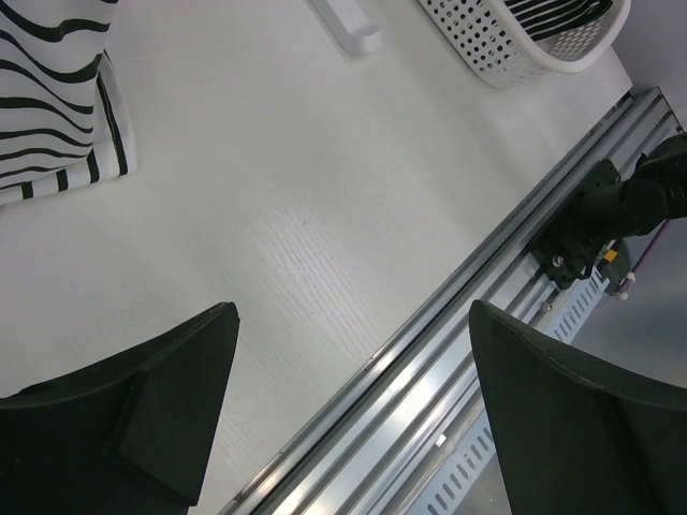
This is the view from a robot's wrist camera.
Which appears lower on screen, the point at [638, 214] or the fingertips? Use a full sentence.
In the picture, the fingertips appear lower than the point at [638, 214].

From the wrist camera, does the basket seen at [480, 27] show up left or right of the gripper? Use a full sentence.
For alignment with the basket, the direction of travel is right.

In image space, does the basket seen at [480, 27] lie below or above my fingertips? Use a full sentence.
The basket seen at [480, 27] appears above the fingertips in the photo.

